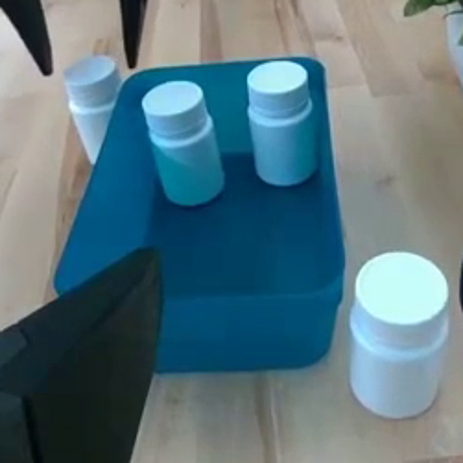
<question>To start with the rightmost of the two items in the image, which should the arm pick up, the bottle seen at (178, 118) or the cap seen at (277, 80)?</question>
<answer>the cap</answer>
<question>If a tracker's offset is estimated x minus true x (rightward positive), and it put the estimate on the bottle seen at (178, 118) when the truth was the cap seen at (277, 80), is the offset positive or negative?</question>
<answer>negative</answer>
